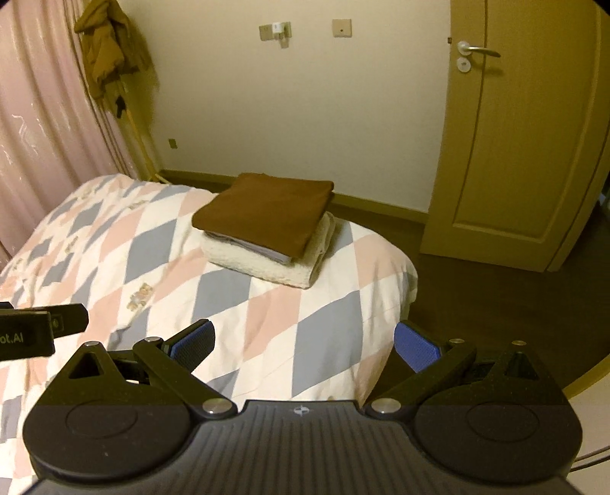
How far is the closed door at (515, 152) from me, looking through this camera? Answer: around 33.9 in
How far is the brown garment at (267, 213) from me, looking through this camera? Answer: around 23.9 in
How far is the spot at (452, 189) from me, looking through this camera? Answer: around 43.1 in
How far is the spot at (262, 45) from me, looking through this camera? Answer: around 47.9 in
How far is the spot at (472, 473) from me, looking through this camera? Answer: around 1.3 in
